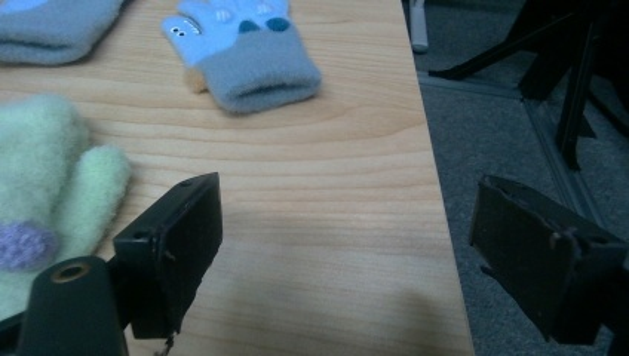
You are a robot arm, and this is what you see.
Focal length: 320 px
The picture puts the blue glove located at (x=245, y=45) at a depth of 18.3 centimetres.
Of pixel (x=623, y=163) and pixel (x=30, y=278), the camera is closer to pixel (x=30, y=278).
Depth comparison of pixel (x=45, y=215) and pixel (x=459, y=49): the farther is pixel (x=459, y=49).
The depth at pixel (x=214, y=40) is 18.9 centimetres.
Pixel (x=479, y=113) is at a depth of 111.7 centimetres.
Pixel (x=514, y=215) is at a depth of 7.6 centimetres.
